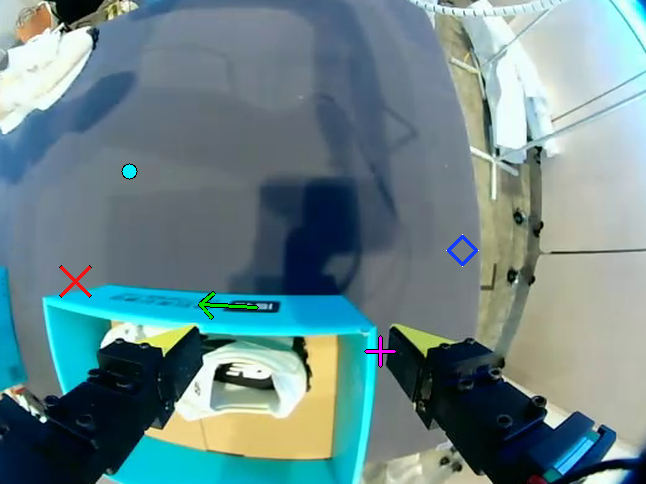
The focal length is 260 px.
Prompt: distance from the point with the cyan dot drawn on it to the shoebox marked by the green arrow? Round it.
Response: Straight line: 25 centimeters.

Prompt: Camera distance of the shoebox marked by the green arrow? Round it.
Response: About 26 centimeters.

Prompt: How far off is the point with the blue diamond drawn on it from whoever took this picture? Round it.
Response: 37 centimeters from the camera.

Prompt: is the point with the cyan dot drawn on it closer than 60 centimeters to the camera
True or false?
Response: true

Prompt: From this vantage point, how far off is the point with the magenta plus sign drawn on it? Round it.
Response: Roughly 35 centimeters.

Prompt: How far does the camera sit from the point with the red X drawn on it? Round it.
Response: Depth: 30 centimeters.

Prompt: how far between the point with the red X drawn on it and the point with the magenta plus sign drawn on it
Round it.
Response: roughly 52 centimeters

